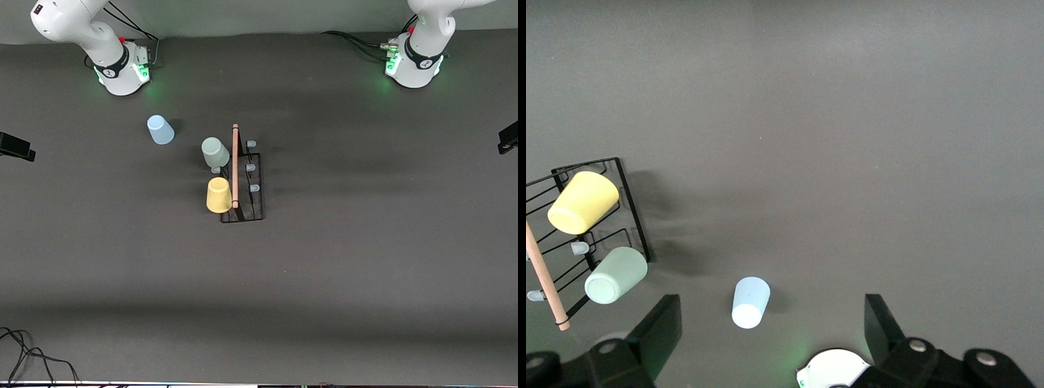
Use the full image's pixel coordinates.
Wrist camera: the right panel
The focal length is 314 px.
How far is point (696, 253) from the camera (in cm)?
65.6
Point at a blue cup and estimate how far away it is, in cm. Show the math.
Pixel: (750, 302)
Edge pixels: (743, 328), (756, 277)
Span in the image = √((756 - 743)² + (328 - 277)²) = 53 px
Physical span ≈ 10.6 cm
Distance = focal length · physical span / span in the image = 314 · 10.6 / 53 = 62.8 cm
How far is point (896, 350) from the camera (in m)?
0.106
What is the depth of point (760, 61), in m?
0.535
